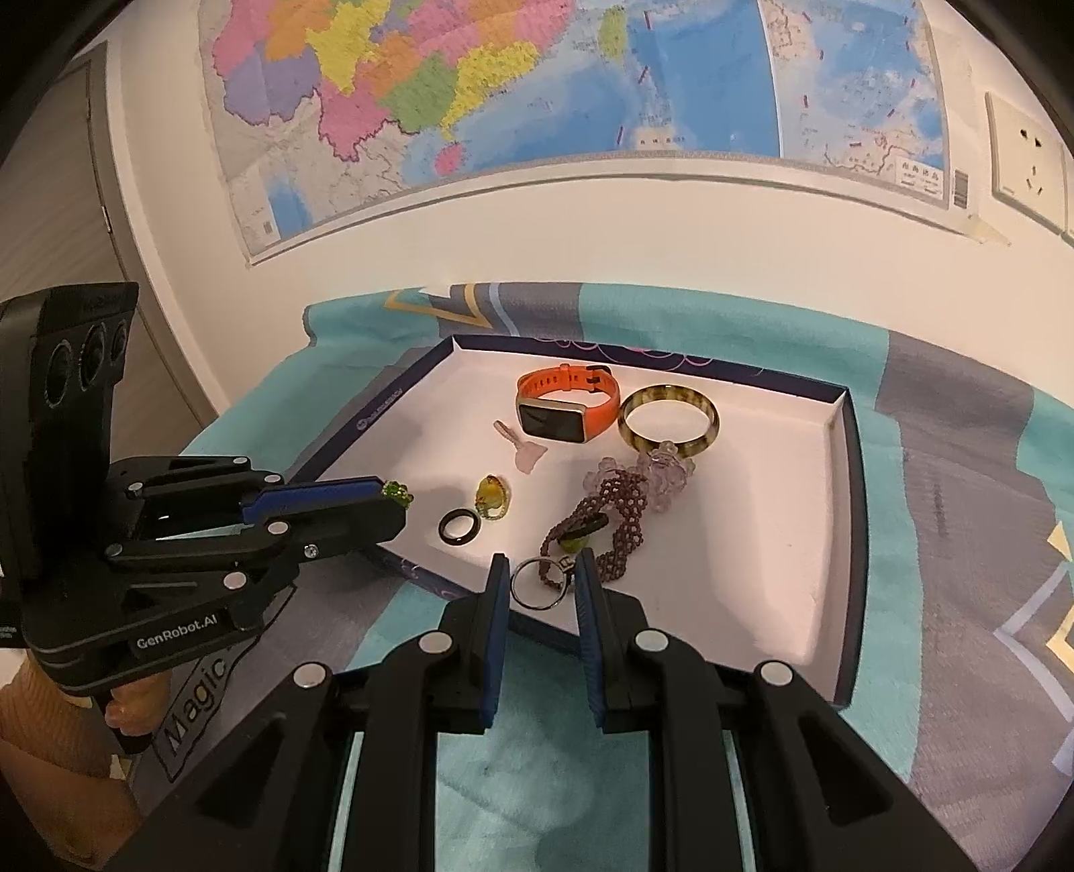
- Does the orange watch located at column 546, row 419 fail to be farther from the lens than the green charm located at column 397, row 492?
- no
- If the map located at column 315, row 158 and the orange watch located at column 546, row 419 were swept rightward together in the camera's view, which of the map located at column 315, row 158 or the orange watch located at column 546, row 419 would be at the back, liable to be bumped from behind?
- the map
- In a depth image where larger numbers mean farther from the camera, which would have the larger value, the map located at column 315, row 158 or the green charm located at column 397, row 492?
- the map
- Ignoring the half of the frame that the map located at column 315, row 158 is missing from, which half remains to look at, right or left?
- left
